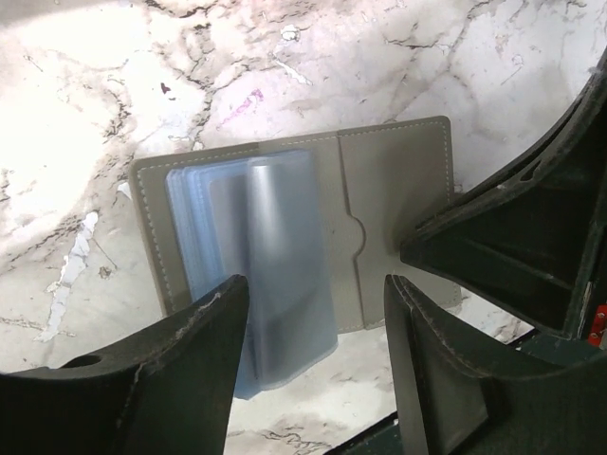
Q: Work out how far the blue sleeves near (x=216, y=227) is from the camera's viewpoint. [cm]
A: From the lens, the blue sleeves near (x=216, y=227) is about 16.3 cm away.
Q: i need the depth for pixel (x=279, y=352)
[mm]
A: Pixel (x=279, y=352) is at a depth of 171 mm.
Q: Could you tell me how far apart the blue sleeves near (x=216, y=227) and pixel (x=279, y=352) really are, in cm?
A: The distance of the blue sleeves near (x=216, y=227) from pixel (x=279, y=352) is about 5.7 cm.
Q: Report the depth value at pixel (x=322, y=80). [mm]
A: The camera sees pixel (x=322, y=80) at a depth of 197 mm.
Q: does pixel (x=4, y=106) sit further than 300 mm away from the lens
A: No.
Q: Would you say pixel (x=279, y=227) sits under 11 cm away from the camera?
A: No.
